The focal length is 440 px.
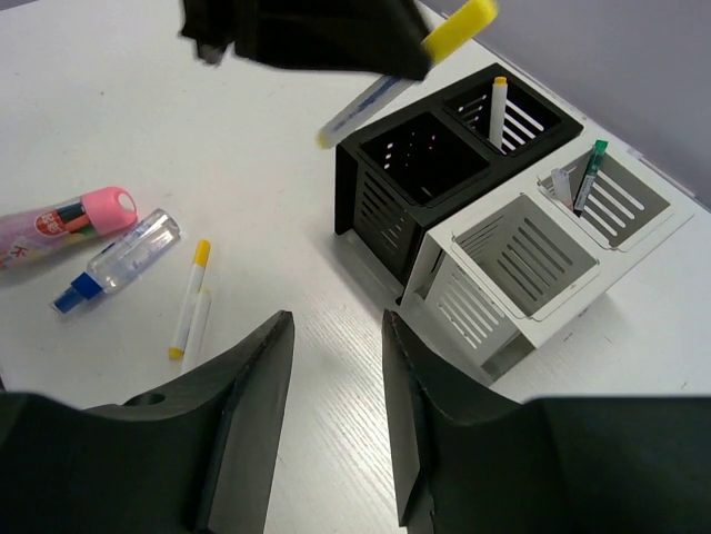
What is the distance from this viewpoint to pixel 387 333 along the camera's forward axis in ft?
0.457

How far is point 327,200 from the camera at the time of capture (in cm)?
48.2

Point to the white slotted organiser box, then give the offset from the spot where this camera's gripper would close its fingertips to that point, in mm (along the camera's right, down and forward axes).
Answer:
(472,294), offset (93, -1, 172)

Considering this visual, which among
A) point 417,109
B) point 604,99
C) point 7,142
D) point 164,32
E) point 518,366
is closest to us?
point 417,109

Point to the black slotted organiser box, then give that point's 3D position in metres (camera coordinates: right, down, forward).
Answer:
(383, 195), at (0.022, -0.062, 0.347)

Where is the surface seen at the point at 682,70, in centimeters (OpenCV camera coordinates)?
(37.2, -23.0, 49.0)

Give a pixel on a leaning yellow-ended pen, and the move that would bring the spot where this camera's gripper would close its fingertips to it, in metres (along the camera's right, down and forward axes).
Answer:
(499, 106), offset (0.141, -0.174, 0.258)

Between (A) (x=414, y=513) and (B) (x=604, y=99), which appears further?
(B) (x=604, y=99)

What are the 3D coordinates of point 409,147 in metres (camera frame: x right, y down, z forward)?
(0.049, -0.114, 0.396)

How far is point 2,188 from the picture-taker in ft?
1.540

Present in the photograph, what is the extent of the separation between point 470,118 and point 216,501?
427 mm

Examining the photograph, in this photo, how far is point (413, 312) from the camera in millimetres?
421

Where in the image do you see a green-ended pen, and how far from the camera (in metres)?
(589,171), 0.362 metres

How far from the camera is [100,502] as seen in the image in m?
0.043

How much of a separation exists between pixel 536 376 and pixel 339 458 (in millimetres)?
191

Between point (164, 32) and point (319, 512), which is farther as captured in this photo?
point (164, 32)

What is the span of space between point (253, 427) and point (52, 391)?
14.47 inches

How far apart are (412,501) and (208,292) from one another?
0.371m

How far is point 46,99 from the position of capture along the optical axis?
1.777ft

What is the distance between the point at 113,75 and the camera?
57.2 centimetres

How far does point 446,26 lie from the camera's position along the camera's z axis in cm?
18.7
